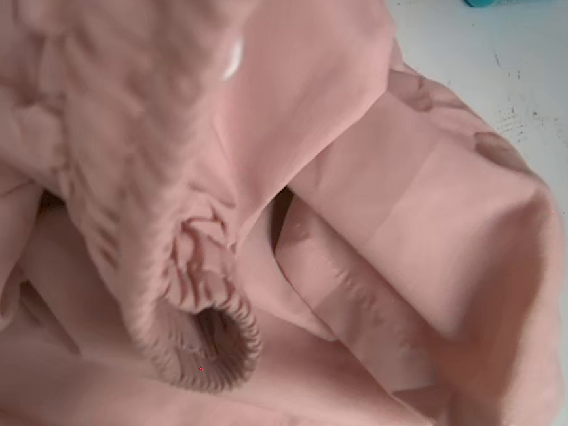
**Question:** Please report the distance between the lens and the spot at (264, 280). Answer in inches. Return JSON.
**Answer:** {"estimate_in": 7}

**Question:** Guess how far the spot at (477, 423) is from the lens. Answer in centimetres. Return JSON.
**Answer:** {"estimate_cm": 15}

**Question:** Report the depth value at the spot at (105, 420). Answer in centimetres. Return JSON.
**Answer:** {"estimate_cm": 14}

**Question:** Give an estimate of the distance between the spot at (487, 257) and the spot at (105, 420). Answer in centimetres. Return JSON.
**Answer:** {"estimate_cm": 14}

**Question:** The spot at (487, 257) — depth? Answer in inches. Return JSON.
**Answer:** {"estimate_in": 6}

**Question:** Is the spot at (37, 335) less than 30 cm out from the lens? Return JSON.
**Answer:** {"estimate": true}

